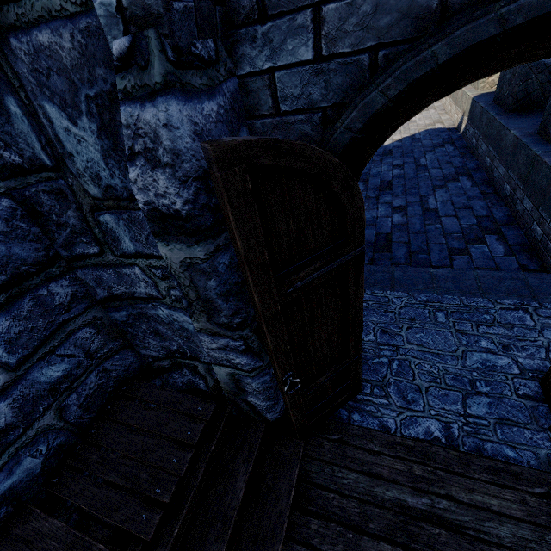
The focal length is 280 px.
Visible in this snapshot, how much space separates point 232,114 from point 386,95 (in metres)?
0.73

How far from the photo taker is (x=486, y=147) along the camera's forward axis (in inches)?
249

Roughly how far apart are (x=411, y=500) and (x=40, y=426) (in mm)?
2916

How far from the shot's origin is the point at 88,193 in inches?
67.5

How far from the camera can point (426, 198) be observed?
19.3 ft

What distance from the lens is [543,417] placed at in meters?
2.41

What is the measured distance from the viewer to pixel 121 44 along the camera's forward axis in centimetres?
102

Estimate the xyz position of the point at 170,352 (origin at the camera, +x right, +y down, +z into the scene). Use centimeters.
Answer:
(-108, 79, 283)

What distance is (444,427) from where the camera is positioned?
2492 millimetres

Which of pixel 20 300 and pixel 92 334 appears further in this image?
pixel 92 334

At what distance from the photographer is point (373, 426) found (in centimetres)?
260

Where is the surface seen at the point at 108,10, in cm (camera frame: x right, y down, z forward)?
(-60, -95, 99)

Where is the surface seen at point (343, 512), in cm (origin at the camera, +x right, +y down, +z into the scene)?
(54, 185, 215)

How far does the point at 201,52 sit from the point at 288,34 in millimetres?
414

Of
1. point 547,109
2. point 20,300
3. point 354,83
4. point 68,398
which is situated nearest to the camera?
point 354,83

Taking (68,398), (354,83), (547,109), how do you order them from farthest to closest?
(547,109) → (68,398) → (354,83)

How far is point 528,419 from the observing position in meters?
2.42

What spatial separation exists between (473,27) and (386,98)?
32 cm

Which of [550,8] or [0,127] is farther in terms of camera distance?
[0,127]

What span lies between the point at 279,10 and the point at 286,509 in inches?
122

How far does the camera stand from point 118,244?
1.95m

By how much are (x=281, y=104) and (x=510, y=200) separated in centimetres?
555

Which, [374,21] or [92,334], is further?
[92,334]
